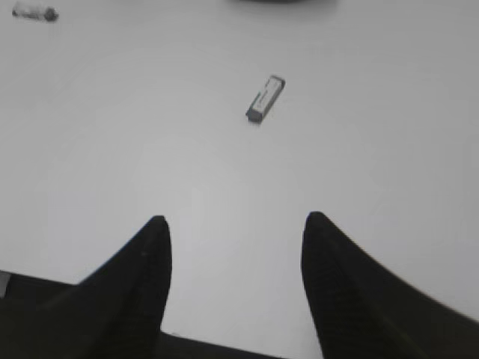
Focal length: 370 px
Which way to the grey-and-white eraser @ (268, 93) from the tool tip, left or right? right
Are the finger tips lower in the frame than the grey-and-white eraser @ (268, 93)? yes
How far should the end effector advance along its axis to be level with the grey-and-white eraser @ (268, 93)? 29.1 cm
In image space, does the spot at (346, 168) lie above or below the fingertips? above
